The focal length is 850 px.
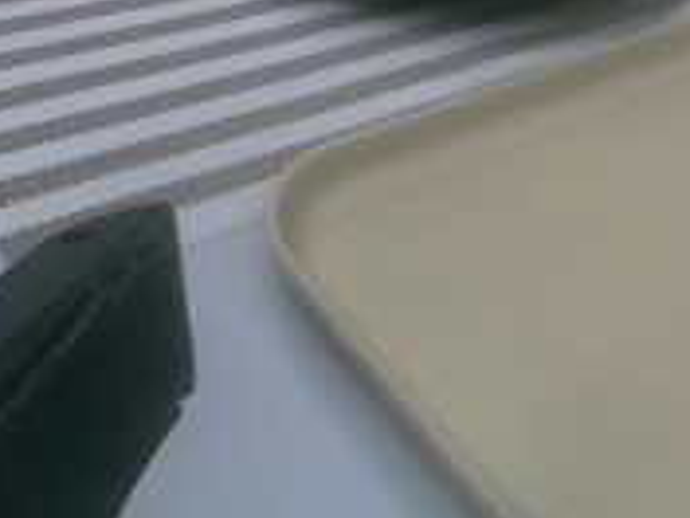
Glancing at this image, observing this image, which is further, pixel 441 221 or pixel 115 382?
pixel 441 221

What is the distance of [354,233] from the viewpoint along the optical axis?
226mm

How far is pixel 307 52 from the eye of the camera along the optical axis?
11.74 inches

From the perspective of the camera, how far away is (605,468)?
0.173 metres

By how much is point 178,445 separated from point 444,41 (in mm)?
180

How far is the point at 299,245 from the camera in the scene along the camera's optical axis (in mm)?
221

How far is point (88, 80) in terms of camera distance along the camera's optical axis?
0.929 ft

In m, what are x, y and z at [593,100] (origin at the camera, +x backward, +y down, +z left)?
(-0.272, -0.053, -0.082)

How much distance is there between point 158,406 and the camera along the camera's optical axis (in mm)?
89

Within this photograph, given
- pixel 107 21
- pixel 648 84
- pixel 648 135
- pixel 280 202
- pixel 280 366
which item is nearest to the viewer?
pixel 280 366

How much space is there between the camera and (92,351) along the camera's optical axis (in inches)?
3.07

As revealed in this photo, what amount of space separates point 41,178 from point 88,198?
0.016 meters

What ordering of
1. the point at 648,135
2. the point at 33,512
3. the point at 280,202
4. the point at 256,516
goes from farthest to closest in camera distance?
the point at 648,135, the point at 280,202, the point at 256,516, the point at 33,512

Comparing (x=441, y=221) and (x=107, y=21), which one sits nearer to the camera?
(x=441, y=221)

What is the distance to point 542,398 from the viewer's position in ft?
0.612

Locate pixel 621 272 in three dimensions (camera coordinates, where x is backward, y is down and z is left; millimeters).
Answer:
(-214, 4, -72)

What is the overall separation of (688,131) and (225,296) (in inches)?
6.02

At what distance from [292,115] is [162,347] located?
18.7 cm

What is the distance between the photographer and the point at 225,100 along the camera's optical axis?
0.906ft

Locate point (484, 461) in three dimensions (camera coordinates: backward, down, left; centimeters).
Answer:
(-17.6, 4.1, -2.9)

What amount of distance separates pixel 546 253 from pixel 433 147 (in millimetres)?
51

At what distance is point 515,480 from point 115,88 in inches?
7.12

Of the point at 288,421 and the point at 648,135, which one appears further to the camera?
the point at 648,135
